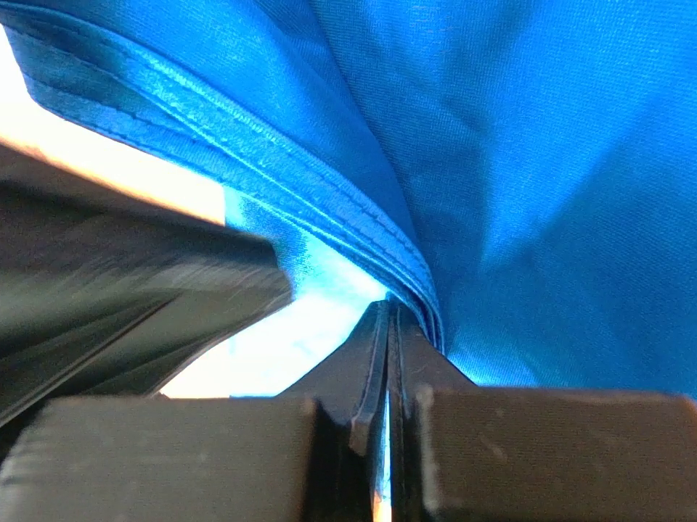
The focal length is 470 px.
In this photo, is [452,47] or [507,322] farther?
[507,322]

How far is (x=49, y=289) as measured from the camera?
8.5 centimetres

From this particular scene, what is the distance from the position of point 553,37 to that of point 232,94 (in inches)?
2.55

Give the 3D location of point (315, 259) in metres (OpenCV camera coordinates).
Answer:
(-0.010, -0.001, 0.147)

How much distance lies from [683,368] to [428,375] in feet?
0.205

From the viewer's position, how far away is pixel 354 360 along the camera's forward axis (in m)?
0.096

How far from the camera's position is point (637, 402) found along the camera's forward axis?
3.2 centimetres

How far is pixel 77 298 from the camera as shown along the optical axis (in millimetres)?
90

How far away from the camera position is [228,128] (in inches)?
3.87

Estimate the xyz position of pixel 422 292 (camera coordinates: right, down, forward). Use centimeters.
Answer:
(2.0, 0.8, 12.2)

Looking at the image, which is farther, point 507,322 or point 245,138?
point 507,322

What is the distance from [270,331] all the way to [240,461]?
15.5 centimetres

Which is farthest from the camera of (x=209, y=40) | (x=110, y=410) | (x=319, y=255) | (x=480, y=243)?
(x=319, y=255)

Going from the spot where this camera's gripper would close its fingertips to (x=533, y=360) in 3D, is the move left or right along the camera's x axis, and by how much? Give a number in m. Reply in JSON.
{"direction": "right", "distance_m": 0.037}

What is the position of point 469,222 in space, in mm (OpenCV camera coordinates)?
(31, -10, 117)

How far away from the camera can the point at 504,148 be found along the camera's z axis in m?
0.105

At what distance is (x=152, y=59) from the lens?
9.0 centimetres

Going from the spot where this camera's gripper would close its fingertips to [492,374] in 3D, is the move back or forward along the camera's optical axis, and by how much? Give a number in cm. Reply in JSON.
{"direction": "back", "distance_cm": 1.8}

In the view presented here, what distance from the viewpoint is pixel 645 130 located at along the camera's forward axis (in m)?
0.086

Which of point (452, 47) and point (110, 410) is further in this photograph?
point (452, 47)

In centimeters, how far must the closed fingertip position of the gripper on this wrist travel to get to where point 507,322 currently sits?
4.1

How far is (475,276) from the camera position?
12.2 cm

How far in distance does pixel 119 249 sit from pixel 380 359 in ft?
0.183

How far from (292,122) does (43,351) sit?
68 millimetres

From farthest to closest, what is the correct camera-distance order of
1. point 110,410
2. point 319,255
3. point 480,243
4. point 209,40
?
point 319,255, point 480,243, point 209,40, point 110,410

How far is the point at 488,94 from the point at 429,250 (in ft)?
0.139

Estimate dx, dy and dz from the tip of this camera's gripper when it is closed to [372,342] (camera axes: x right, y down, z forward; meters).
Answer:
(-0.007, 0.002, -0.042)
